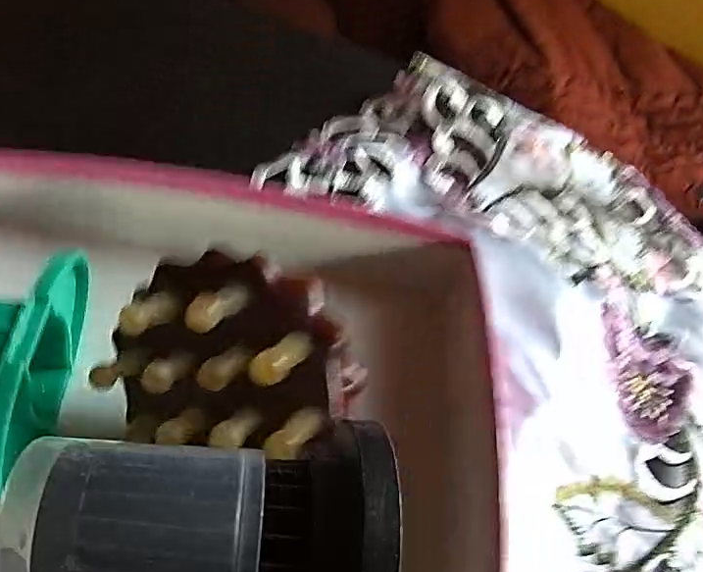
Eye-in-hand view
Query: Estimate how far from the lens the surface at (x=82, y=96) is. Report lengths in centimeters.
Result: 27.1
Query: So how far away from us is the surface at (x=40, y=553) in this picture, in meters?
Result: 0.078
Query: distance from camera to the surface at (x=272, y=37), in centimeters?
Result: 35.1
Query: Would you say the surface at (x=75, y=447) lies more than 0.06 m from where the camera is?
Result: yes
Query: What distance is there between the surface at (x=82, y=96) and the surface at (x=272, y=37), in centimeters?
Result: 13.0
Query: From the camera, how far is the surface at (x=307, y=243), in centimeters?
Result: 20.7
